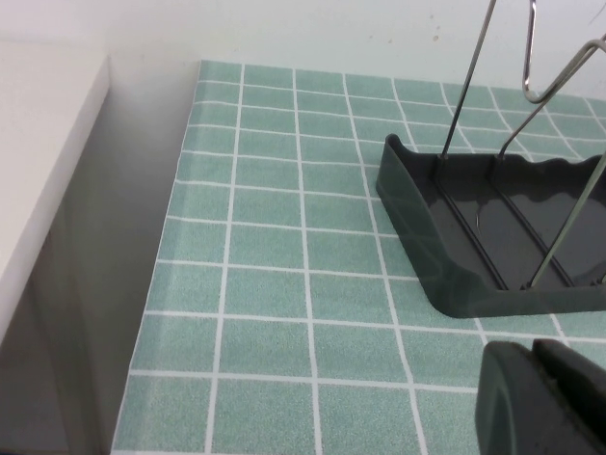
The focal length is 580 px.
### How far away from the viewer does point (259, 433) sit in inches?
Roughly 10.8 inches

### Give me the range from the camera to point (320, 433). (in inches)
Roughly 11.0 inches

### Is point (468, 161) further away from the camera than point (586, 388)?
Yep

### Which object has the greater depth, point (226, 230) or point (95, 288)?
Point (95, 288)

### From point (243, 30), how far is point (320, 433) in inches?
Roughly 16.8 inches

### Is the camera more than 50 inches away from point (243, 30)?
Nope

